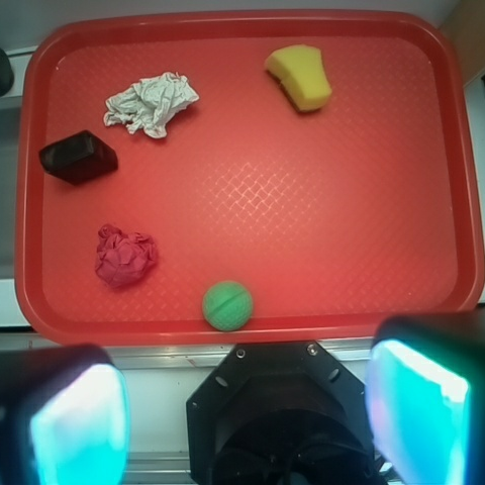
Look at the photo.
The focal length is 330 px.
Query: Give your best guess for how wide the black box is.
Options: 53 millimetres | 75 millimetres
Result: 53 millimetres
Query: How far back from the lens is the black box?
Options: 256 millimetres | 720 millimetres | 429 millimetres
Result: 256 millimetres
